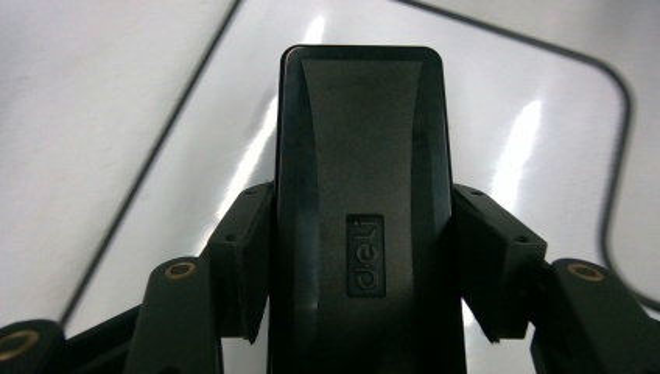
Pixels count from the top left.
Depth-wise, which is further back, pixel column 61, row 256 or pixel column 389, row 212? -> pixel column 61, row 256
From this vantage point, how far off is pixel column 413, row 359? -> 7.2 cm
How far from the camera would you say pixel column 176, row 100 is? -> 13.4 cm
